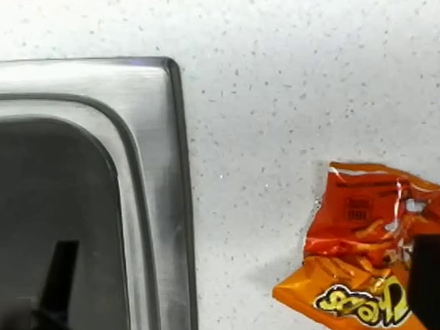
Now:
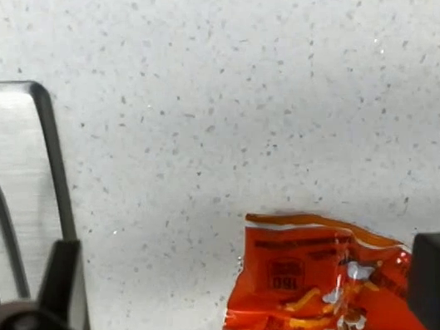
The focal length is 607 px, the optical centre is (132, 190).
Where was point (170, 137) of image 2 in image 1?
[271, 102]
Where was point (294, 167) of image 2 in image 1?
[365, 127]
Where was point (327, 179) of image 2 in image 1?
[390, 137]
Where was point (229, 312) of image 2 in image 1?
[308, 240]
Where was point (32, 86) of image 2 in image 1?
[167, 61]
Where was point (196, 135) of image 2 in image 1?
[291, 101]
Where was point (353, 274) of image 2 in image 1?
[410, 208]
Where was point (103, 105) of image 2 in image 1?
[220, 76]
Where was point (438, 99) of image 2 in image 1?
out of view
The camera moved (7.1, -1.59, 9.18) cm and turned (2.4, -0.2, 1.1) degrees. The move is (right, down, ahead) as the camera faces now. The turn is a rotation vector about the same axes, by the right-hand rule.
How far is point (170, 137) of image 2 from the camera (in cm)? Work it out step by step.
Same point in image 1: (271, 102)
Lens distortion: small
Corrected for the turn = (271, 102) rotated by (-2.4, 0.2, -1.1) degrees = (271, 125)
Parallax in x = 271 - 170 = 101 px
Pixels from centre = 271 - 132 = 139 px
Depth = (focal length × move right - pixels from centre × move ahead) / parallax = (607 × 7.1 - 139 × 9.18) / 101 = (4309.7 - 1276.02) / 101 = 3033.68 / 101 = 30.0 cm
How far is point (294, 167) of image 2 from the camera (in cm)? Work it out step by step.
Same point in image 1: (365, 127)
Lens distortion: small
Corrected for the turn = (365, 127) rotated by (-2.4, 0.2, -1.1) degrees = (366, 148)
Parallax in x = 366 - 294 = 72 px
Pixels from centre = 366 - 132 = 234 px
Depth = (focal length × move right - pixels from centre × move ahead) / parallax = (607 × 7.1 - 234 × 9.18) / 72 = (4309.7 - 2148.12) / 72 = 2161.58 / 72 = 30.0 cm
